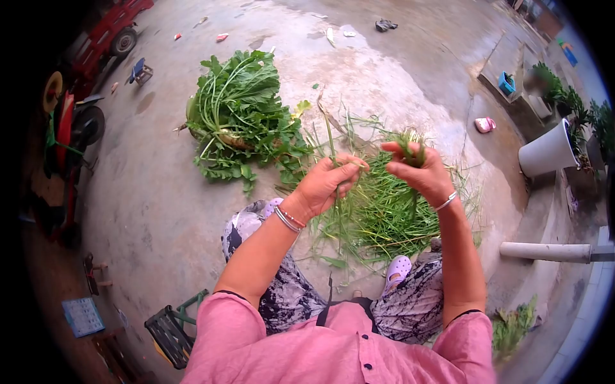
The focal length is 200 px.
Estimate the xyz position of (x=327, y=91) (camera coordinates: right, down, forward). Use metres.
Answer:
(0.031, -0.533, 0.904)

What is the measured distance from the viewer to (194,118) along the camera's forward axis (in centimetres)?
68.1

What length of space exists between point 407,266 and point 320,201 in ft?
2.021

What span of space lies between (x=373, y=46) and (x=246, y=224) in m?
1.289

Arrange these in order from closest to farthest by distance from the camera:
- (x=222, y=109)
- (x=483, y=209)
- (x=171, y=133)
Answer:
(x=222, y=109) → (x=483, y=209) → (x=171, y=133)

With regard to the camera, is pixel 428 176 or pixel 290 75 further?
pixel 290 75

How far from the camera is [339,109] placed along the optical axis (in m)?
0.877

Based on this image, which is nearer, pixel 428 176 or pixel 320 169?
pixel 428 176

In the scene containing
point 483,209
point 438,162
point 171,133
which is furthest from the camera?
point 171,133

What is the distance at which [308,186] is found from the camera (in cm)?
29.4

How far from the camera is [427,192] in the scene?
0.846ft

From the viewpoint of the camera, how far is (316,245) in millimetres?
774

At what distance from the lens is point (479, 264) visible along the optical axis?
0.761 feet

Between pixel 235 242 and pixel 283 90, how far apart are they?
0.885m

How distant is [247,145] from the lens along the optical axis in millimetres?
773

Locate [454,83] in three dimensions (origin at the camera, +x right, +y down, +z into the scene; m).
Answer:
(0.878, -0.746, 0.920)

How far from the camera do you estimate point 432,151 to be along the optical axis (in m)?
0.248

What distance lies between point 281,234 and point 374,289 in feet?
2.104

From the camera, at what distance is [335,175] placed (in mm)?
295

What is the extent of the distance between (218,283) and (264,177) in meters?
0.582

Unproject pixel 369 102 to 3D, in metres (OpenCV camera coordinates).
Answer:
(0.241, -0.466, 0.884)

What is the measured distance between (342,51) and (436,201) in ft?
3.778

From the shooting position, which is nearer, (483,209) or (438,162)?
(438,162)
